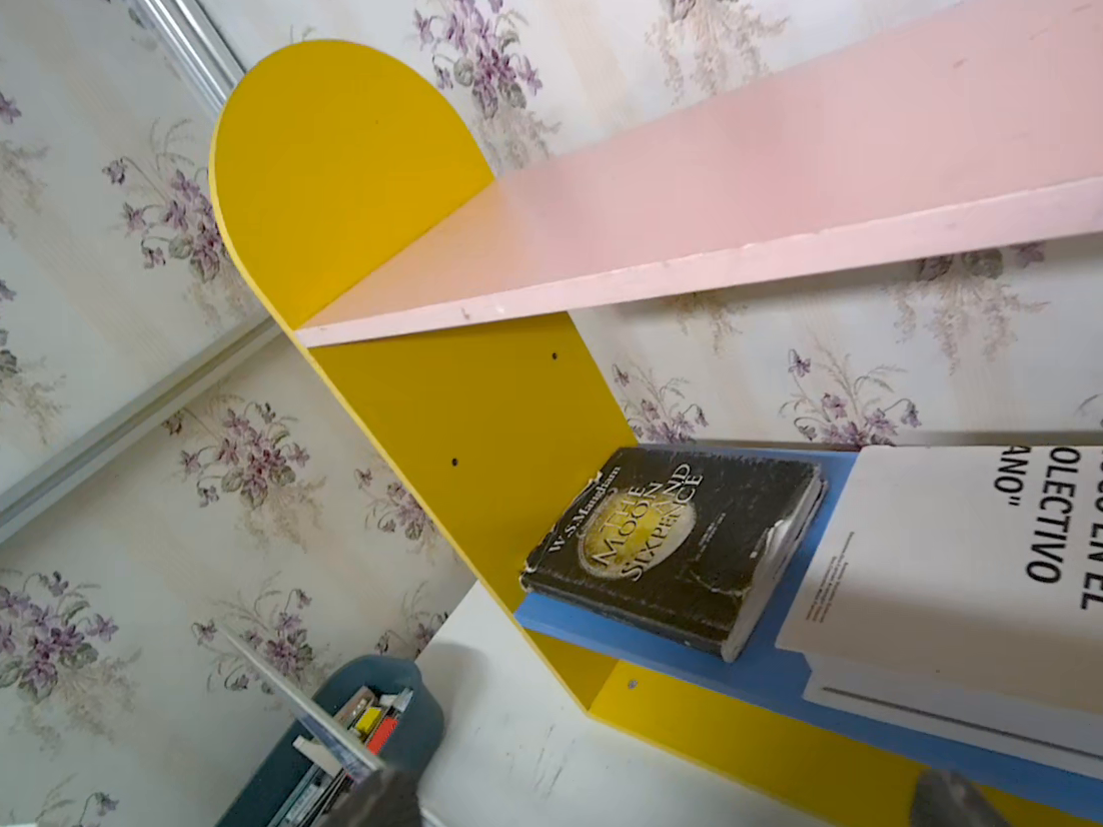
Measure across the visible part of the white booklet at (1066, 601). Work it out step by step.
Physical size ≈ 15.5 cm
Edge pixels: (1065, 766), (1067, 447)
Size in the image = √((1067 − 1065)² + (766 − 447)²) = 319 px
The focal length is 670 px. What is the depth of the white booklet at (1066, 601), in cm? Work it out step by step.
Depth = focal length × physical size ÷ size in the image = 670 × 15.5 ÷ 319 = 32.6 cm
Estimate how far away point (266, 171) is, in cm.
42.1
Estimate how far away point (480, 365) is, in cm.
53.7
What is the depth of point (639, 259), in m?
0.239
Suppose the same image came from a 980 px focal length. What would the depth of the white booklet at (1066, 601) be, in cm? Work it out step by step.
Depth = focal length × physical size ÷ size in the image = 980 × 15.5 ÷ 319 = 47.6 cm
